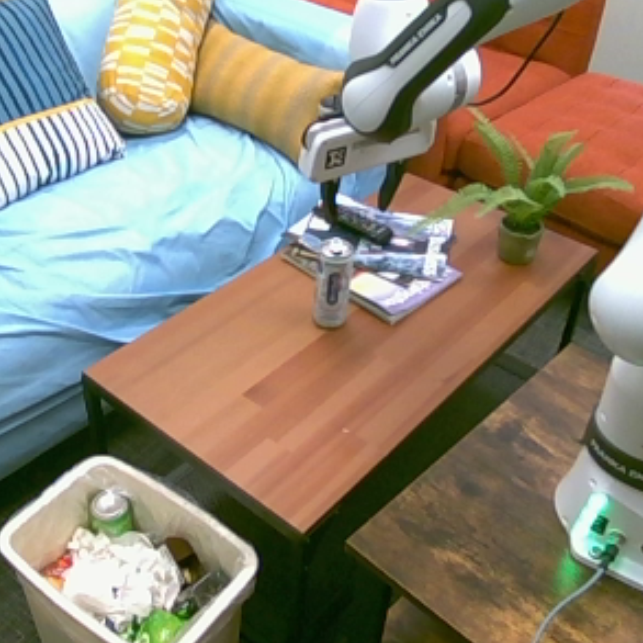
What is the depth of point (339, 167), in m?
1.159
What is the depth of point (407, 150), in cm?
120.1
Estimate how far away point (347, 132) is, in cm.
112.7
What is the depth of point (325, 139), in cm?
111.6
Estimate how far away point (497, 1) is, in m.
0.820
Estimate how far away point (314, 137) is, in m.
1.121
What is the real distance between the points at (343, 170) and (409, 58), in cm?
27.7
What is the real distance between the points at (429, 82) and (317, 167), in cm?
26.0
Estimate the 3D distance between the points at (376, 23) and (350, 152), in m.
0.186
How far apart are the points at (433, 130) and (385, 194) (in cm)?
11.9
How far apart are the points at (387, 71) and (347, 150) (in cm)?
22.6
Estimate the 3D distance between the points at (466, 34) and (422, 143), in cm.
36.4
